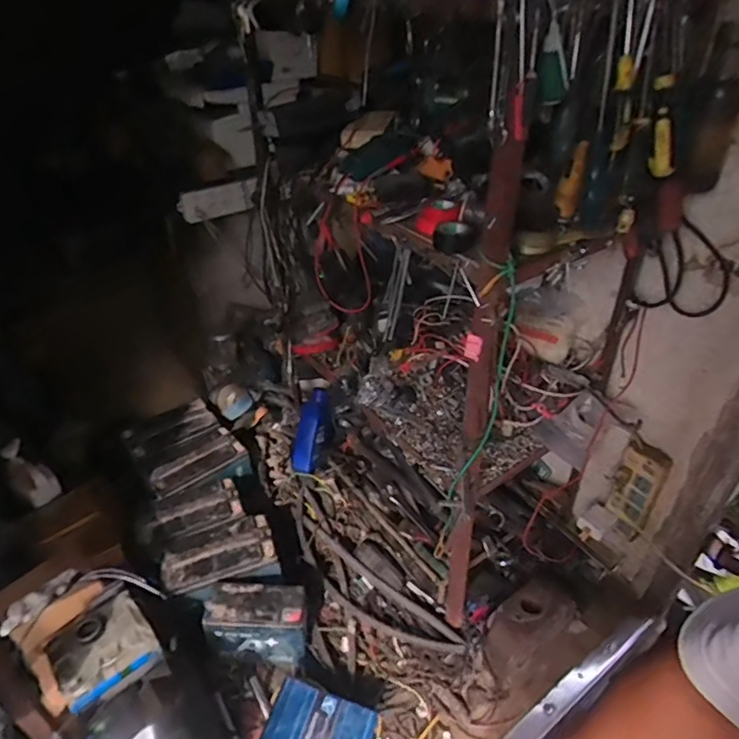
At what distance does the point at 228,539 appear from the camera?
1094mm

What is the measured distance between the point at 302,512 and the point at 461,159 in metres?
0.84

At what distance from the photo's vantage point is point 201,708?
984 mm

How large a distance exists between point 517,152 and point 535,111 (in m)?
0.04

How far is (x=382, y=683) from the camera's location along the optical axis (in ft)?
3.43

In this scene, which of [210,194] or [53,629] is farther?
[210,194]

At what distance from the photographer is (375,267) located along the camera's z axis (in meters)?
0.93

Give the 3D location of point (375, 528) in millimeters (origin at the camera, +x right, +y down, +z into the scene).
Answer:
(15, 365, 1265)

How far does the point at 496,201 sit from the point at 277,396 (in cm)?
100.3

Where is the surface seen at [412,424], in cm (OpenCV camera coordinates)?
(7.9, 10.1, 100.9)

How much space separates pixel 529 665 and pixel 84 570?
33.12 inches

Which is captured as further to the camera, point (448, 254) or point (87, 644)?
point (87, 644)

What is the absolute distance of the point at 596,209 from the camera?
69.4cm

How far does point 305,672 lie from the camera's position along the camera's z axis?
1.05 m

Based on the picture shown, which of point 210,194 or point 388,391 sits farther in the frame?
point 210,194

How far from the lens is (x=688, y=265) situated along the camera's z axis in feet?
2.60

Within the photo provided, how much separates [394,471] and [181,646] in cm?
55.9

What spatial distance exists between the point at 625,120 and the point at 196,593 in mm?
1010

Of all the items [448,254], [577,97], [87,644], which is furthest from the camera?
[87,644]

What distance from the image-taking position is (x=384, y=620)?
3.640 ft

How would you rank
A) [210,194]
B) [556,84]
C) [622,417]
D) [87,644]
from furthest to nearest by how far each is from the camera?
[210,194] > [622,417] > [87,644] > [556,84]

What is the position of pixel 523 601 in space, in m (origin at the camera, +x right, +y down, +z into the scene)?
(0.292, 0.439, 1.041)

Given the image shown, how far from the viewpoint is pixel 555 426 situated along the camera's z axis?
946 mm
